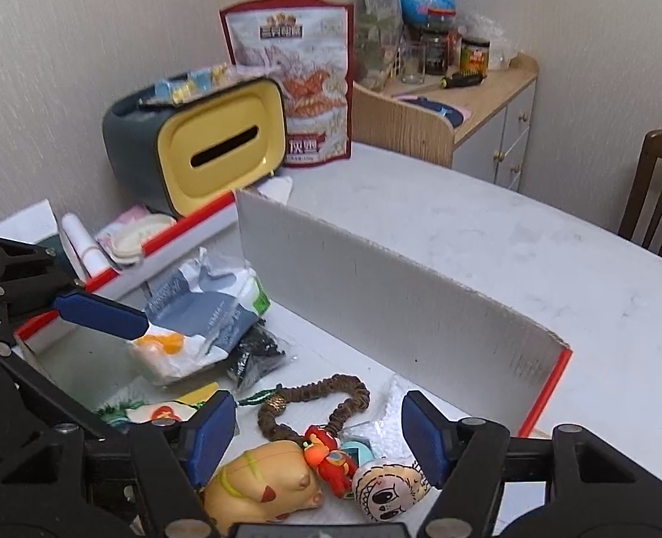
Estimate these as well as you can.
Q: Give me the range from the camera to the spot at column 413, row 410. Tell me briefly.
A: About 12 centimeters.
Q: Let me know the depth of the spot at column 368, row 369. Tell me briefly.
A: 34 centimeters.
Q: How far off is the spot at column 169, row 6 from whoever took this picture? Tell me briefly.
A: I'd estimate 52 centimeters.
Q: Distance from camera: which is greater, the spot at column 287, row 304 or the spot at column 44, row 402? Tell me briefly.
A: Probably the spot at column 287, row 304.
